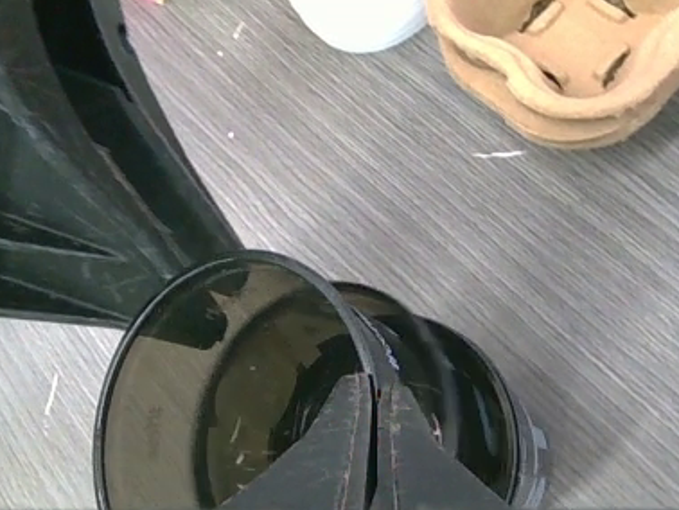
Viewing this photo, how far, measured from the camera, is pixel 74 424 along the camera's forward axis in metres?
0.410

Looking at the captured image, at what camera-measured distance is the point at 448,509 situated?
80mm

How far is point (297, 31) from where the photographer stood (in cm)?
41.6

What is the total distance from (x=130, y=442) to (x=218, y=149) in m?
0.255

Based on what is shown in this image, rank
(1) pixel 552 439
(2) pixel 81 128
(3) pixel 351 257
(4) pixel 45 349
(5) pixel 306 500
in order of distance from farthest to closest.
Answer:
(4) pixel 45 349 → (3) pixel 351 257 → (1) pixel 552 439 → (2) pixel 81 128 → (5) pixel 306 500

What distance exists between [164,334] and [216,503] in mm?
52

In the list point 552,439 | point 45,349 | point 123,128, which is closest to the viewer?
point 123,128

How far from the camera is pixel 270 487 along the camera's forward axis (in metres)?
0.088

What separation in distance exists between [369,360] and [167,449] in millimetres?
79

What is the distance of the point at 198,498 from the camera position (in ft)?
0.648

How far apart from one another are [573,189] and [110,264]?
0.695 ft

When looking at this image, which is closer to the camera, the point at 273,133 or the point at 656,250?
the point at 656,250

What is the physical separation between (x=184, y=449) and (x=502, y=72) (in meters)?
0.175

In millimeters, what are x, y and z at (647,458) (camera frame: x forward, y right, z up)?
(273, 126, -83)

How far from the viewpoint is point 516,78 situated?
0.261 metres

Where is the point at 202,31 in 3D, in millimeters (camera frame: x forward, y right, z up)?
(449, -83, 136)

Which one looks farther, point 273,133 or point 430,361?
point 273,133

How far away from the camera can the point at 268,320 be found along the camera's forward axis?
20.5cm

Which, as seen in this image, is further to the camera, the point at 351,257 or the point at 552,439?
the point at 351,257

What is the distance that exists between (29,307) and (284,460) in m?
0.129

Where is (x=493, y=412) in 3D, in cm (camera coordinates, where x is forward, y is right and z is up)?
(21.8, 4.9, -5.0)

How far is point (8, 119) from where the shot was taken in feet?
0.570

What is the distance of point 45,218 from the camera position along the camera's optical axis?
0.190 meters
